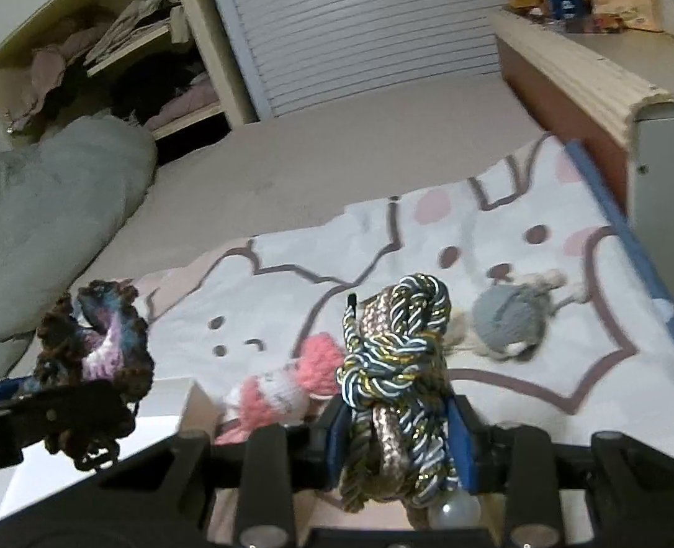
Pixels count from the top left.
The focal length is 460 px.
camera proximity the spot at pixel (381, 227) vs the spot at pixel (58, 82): The spot at pixel (381, 227)
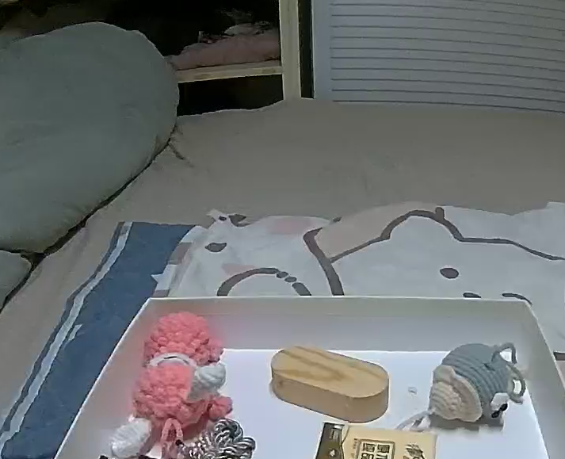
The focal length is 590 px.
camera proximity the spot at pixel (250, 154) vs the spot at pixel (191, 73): The spot at pixel (250, 154)
